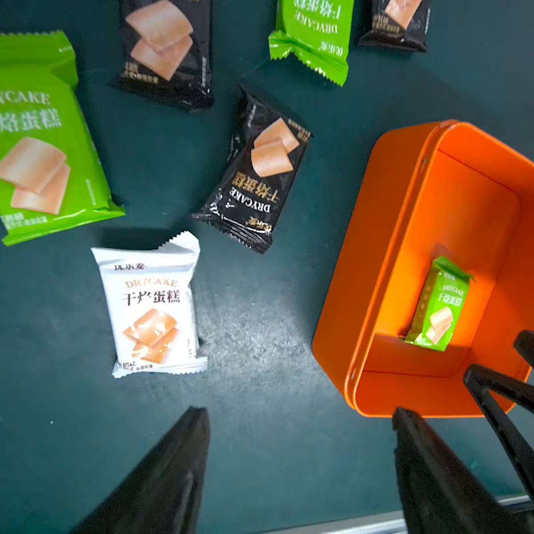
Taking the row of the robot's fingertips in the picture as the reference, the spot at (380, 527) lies below it.
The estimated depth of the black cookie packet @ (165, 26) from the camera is 14.1 centimetres.
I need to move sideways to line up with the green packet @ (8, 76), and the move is 12.8 centimetres to the left.
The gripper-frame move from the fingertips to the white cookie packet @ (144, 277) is 8.8 centimetres to the left, 0.6 centimetres up and 8.1 centimetres forward.
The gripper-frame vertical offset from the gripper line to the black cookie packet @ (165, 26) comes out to 11.7 centimetres up.
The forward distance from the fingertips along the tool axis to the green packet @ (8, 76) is 8.7 centimetres.
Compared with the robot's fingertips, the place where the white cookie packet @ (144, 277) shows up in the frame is higher.
